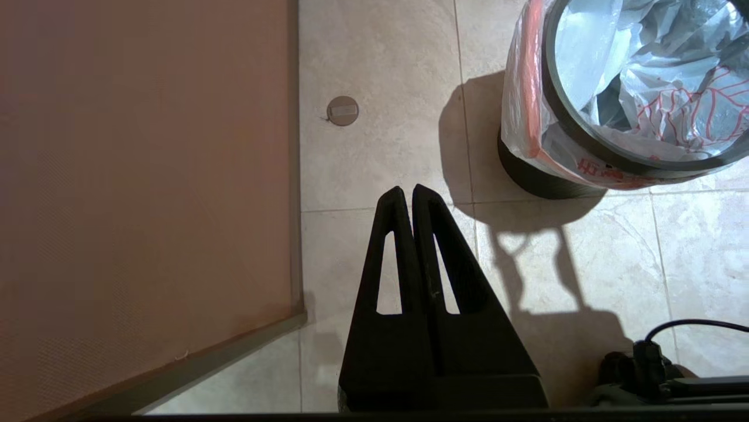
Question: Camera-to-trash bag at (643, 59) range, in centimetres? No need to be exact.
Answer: 47 centimetres

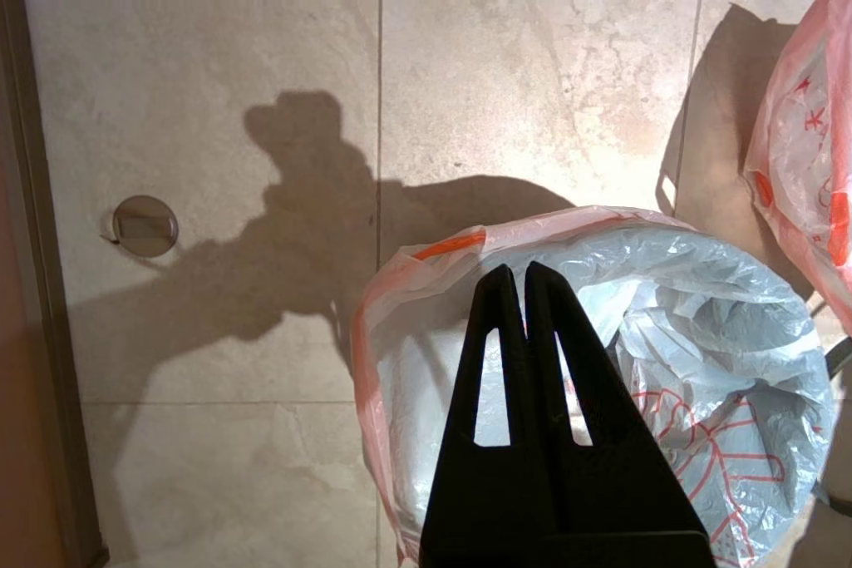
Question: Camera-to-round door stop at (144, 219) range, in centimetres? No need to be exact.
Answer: 53 centimetres

